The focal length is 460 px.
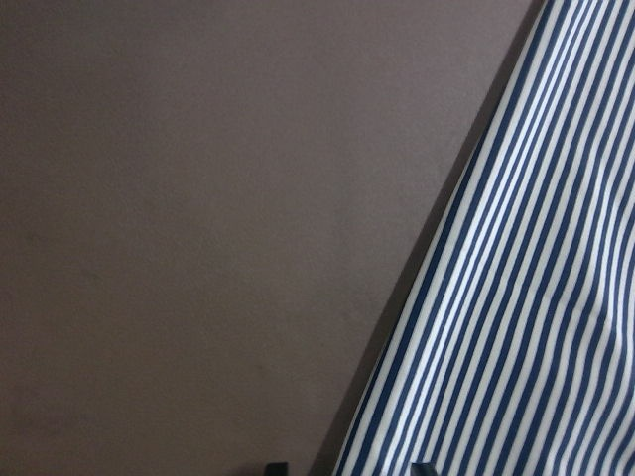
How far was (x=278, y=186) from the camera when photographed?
16.5 cm

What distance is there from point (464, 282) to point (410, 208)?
3.5cm

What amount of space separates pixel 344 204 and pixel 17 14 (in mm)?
125

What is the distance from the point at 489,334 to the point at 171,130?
13.9 cm

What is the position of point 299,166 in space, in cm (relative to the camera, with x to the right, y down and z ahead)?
(-0.7, -2.7, 16.7)

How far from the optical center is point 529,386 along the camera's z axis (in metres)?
0.18

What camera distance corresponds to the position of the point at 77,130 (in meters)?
0.15

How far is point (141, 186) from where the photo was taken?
6.08 inches

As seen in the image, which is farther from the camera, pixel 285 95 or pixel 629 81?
pixel 629 81

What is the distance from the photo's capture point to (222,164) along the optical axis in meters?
0.16

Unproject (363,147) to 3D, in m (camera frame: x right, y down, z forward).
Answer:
(0.017, -0.035, 0.173)

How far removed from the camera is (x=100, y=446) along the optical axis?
0.15 meters

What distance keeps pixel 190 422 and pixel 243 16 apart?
14.3 centimetres

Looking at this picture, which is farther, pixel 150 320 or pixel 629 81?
pixel 629 81

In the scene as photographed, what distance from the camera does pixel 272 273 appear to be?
16.3 centimetres

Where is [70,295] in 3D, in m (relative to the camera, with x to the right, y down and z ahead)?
(-0.079, 0.017, 0.148)

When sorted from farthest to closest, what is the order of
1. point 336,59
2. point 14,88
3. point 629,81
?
point 629,81
point 336,59
point 14,88

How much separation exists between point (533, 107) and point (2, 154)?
0.19 m

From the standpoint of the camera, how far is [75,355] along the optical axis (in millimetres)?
147

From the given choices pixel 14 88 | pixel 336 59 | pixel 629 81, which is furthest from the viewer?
pixel 629 81

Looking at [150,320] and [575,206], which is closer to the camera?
[150,320]

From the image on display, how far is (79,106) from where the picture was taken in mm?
152

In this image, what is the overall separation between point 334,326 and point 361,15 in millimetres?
118
